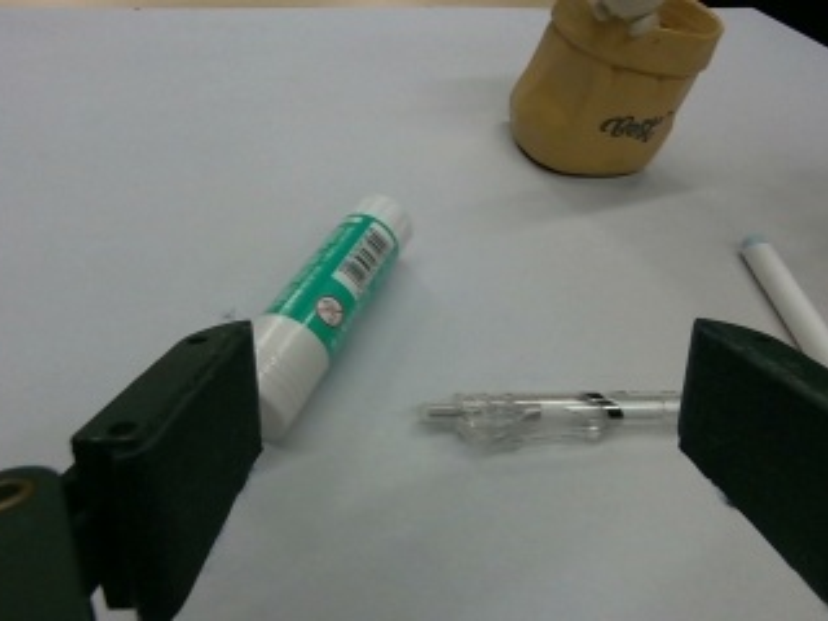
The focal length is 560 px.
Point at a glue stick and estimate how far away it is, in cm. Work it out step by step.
Position in the image: (304, 327)
Edge pixels: (282, 290), (345, 330)
Span in the image = sqrt((345 - 282)**2 + (330 - 290)**2) = 75 px
Real span ~ 2.3 cm
Distance from the camera = focal length * real span / span in the image = 560 * 2.3 / 75 = 17.2 cm
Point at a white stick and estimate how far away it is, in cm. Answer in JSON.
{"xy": [798, 314], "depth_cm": 23.6}
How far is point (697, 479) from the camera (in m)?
0.181
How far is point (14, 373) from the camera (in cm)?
15.9
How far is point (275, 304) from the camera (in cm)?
17.0
